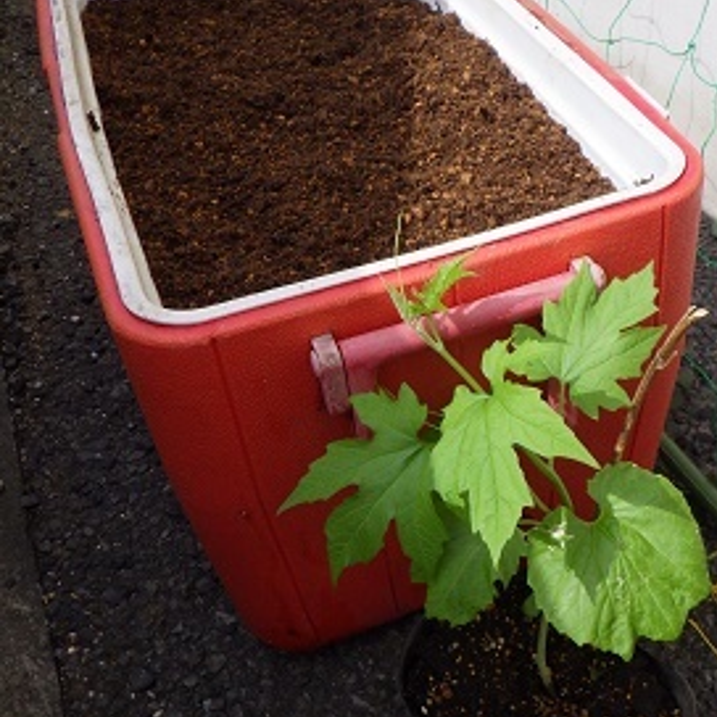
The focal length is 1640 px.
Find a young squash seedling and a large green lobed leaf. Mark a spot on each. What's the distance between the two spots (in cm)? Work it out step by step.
Young squash seedling: at (520, 470), depth: about 81.8 cm
Large green lobed leaf: at (620, 562), depth: about 86.6 cm
Difference across the image: about 7.7 cm
Depth difference = 86.6 - 81.8 = 4.8 cm
Straight-line distance = sqrt(difference across the image^2 + depth difference^2) = sqrt(7.7^2 + 4.8^2) = 9.1 cm
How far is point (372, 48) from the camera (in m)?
1.276
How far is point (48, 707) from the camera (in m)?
1.120
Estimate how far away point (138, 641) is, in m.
1.162
